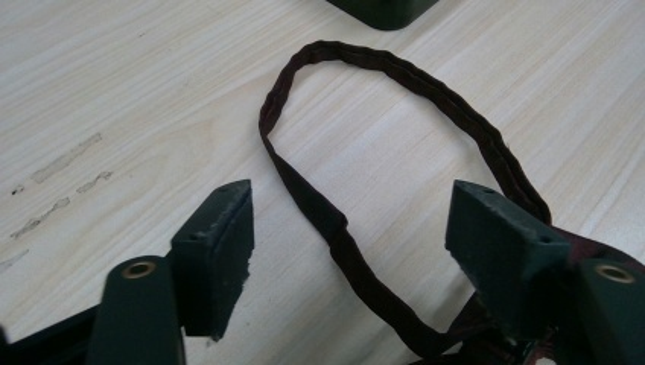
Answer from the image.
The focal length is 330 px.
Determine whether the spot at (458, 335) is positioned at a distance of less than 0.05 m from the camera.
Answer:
no
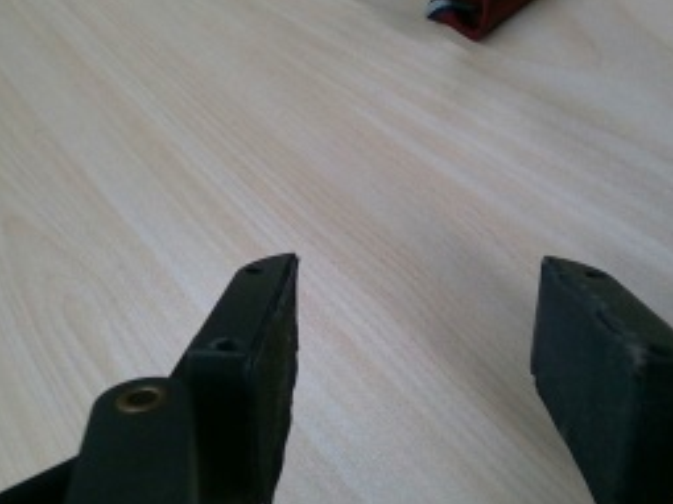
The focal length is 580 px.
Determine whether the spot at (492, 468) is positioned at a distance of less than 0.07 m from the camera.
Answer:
no
